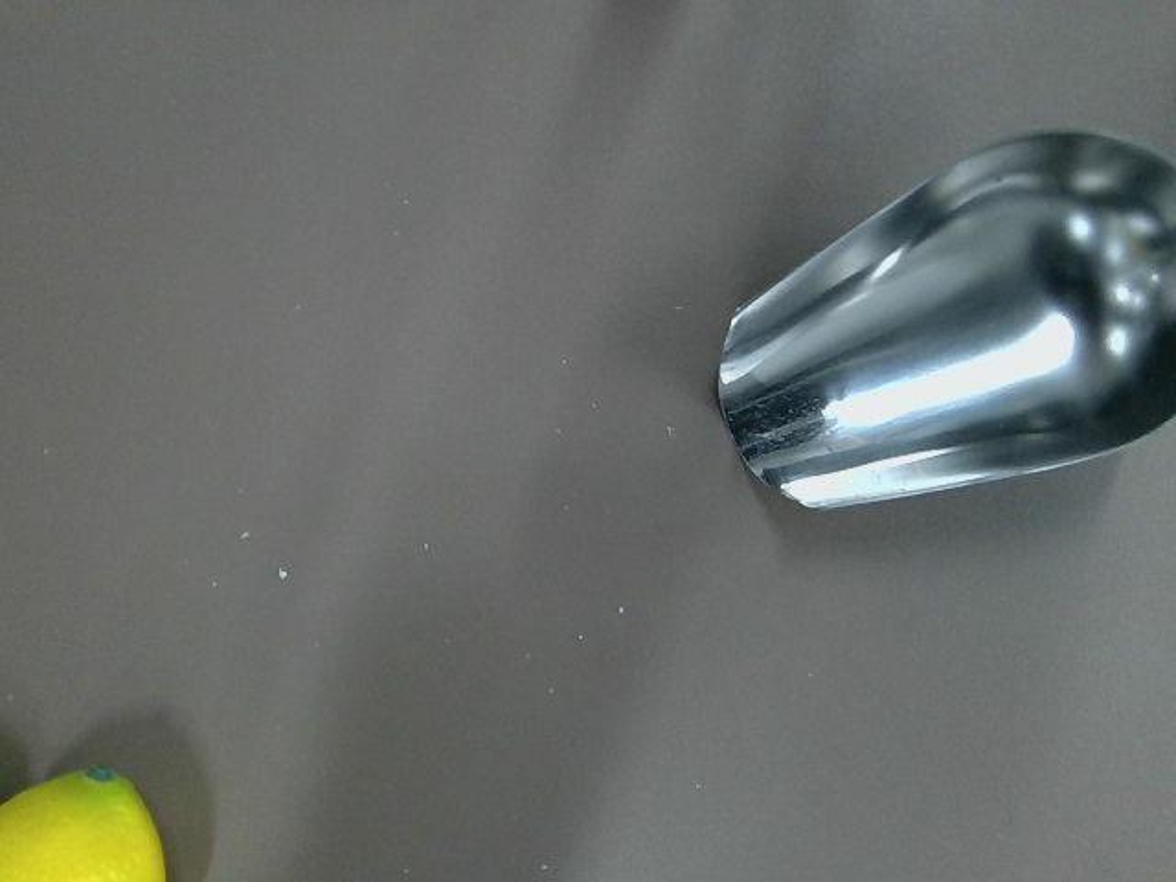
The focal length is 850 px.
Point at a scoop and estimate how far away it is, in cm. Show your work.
Position in the image: (982, 335)
Edges: (927, 183), (984, 481)
Span in the image = √((984 − 927)² + (481 − 183)²) = 303 px
True span ≈ 9.6 cm
Distance = focal length × true span ÷ span in the image = 850 × 9.6 ÷ 303 = 26.9 cm
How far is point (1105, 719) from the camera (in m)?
0.271
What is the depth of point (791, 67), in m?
0.301
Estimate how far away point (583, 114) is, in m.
0.305
